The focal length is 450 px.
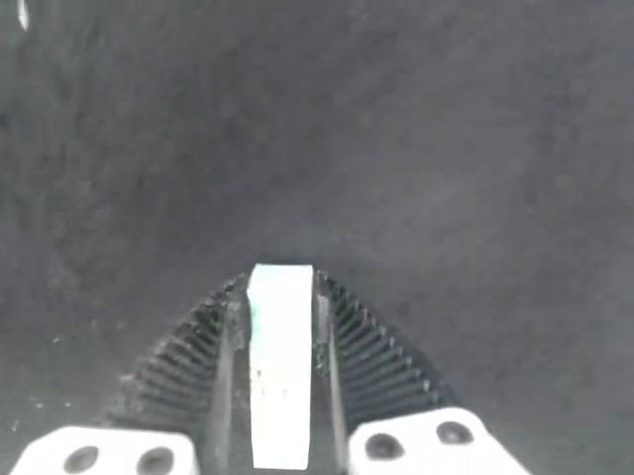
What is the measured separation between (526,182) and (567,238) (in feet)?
0.077

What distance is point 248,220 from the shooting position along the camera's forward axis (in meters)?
0.135

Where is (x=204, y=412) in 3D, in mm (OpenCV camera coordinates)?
(-20, 33, 84)

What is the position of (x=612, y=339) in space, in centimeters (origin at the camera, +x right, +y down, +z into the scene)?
(10.2, 3.6, 15.2)

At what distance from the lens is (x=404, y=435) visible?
77 millimetres

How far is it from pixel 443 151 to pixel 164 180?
8.1 cm

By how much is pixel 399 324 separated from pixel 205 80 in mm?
95

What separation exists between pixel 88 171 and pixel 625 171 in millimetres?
157

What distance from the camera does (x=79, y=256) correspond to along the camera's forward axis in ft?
0.445

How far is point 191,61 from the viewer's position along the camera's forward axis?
0.393 ft

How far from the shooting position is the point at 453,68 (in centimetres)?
12.3

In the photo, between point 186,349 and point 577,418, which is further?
point 577,418

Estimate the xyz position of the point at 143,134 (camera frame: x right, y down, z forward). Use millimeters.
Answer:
(-47, -28, 125)

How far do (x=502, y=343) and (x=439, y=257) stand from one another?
0.130 ft

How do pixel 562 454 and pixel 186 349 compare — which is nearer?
pixel 186 349

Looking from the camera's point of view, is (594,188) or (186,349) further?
(594,188)

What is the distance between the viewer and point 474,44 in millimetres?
122

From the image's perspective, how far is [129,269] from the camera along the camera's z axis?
0.138m

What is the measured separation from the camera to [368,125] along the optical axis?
0.127m

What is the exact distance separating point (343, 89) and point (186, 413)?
0.089 metres

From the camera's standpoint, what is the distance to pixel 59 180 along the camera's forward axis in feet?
0.421
